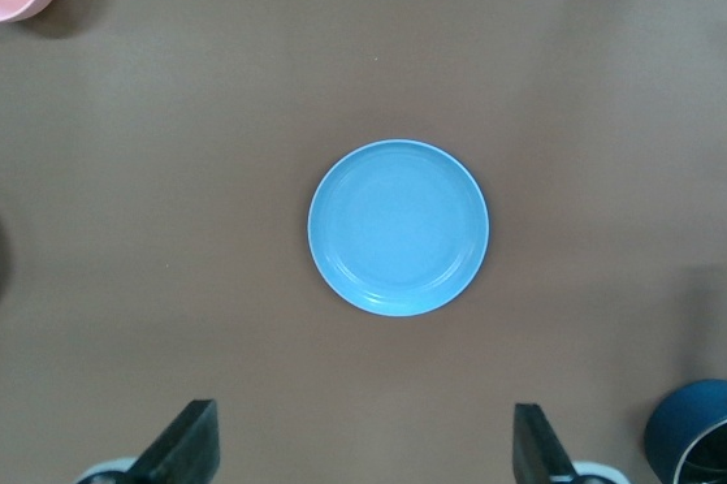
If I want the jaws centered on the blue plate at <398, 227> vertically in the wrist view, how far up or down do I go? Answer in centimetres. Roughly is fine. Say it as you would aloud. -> two centimetres up
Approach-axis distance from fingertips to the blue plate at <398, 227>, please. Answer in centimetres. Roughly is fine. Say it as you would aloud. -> forty-two centimetres
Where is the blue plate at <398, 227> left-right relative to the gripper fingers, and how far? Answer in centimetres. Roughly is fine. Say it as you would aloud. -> one centimetre right
